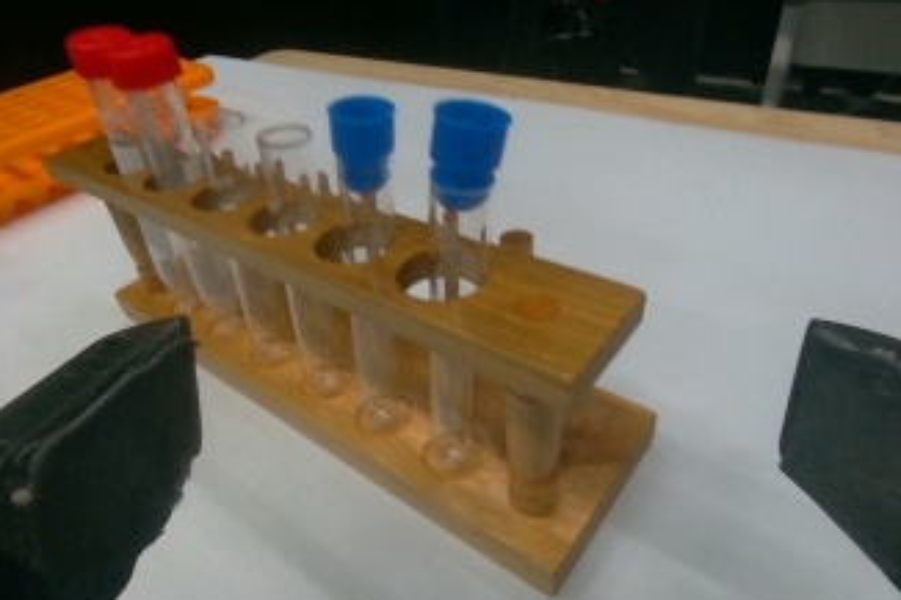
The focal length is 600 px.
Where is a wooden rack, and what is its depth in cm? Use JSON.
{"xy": [540, 327], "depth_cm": 12.9}
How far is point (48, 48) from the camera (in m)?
1.038
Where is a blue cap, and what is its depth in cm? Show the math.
Position in the image: (360, 114)
Edge pixels: (362, 98), (362, 189)
Apparent size = 189 - 98 = 91 px
Real size ≈ 2.2 cm
Depth = focal length × real size / apparent size = 600 × 2.2 / 91 = 14.5 cm
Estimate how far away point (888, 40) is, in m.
1.359
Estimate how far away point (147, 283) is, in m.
0.280
